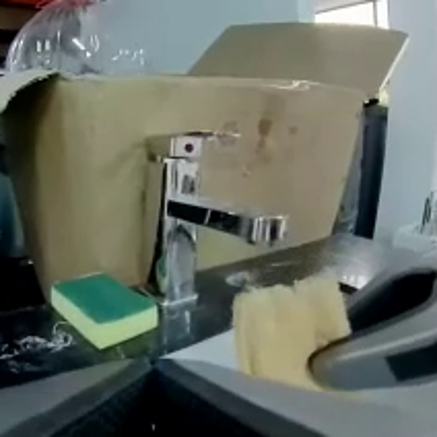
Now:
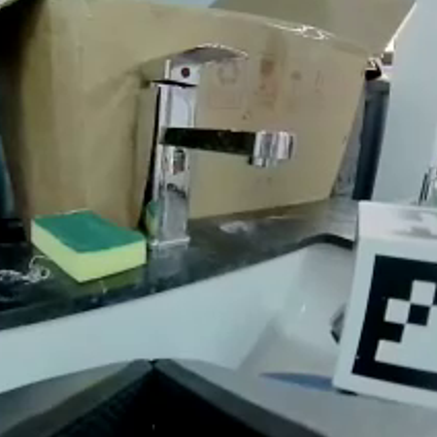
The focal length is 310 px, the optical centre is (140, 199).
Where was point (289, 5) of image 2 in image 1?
[285, 47]
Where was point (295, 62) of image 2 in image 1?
[292, 118]
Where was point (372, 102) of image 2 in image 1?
[371, 126]
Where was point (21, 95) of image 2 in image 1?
[35, 165]
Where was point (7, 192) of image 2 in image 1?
[16, 230]
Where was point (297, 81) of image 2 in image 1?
[295, 134]
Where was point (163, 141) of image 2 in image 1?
[171, 212]
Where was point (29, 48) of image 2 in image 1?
[43, 124]
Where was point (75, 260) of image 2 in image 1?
[95, 329]
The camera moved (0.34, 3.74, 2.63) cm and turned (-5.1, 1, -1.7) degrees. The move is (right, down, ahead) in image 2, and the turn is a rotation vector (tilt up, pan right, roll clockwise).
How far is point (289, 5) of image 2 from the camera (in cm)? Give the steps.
Same point in image 1: (285, 47)
Lens distortion: too large to triangulate
Depth: about 65.0 cm
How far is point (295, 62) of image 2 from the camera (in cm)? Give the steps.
Same point in image 1: (292, 118)
Lens distortion: too large to triangulate
Depth: about 36.3 cm
